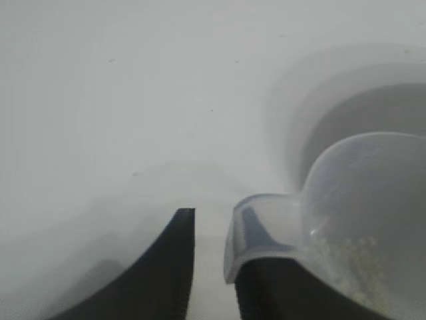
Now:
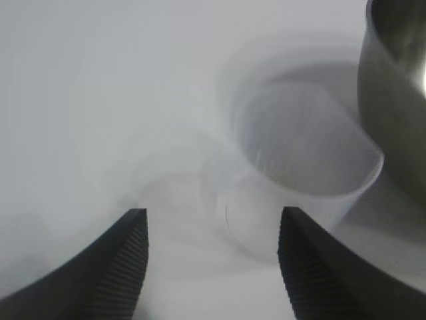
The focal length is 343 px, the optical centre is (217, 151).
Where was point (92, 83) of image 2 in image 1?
[98, 97]
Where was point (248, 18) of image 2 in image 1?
[294, 11]
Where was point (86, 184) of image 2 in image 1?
[87, 248]
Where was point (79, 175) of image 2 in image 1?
[77, 234]
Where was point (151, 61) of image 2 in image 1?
[175, 67]
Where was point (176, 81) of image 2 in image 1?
[207, 94]
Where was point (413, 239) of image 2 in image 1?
out of view
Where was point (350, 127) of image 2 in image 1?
out of view
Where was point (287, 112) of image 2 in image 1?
[359, 136]
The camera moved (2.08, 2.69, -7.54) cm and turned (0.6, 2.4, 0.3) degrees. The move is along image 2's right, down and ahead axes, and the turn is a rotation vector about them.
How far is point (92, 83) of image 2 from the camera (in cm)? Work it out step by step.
In image 1: (98, 97)
Lens distortion: small
Without the rotation = (98, 97) rotated by (-0.6, -2.4, -0.3) degrees = (82, 101)
Disparity in y = 101 − 83 = 18 px
Pixels from centre = 101 − 151 = -50 px
Depth = (focal length × move down − pixels from centre × move ahead) / disparity = (343 × 2.69 − (-50) × (-7.54)) / 18 = (922.67 − 377) / 18 = 545.67 / 18 = 30.3 cm
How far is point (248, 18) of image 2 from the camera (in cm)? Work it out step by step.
In image 1: (294, 11)
Lens distortion: small
Without the rotation = (294, 11) rotated by (-0.6, -2.4, -0.3) degrees = (278, 16)
Disparity in x = 278 − 248 = 30 px
Pixels from centre = 278 − 217 = 61 px
Depth = (focal length × move right − pixels from centre × move ahead) / disparity = (343 × 2.08 − 61 × (-7.54)) / 30 = (713.44 − (-459.94)) / 30 = 1173.38 / 30 = 39.1 cm
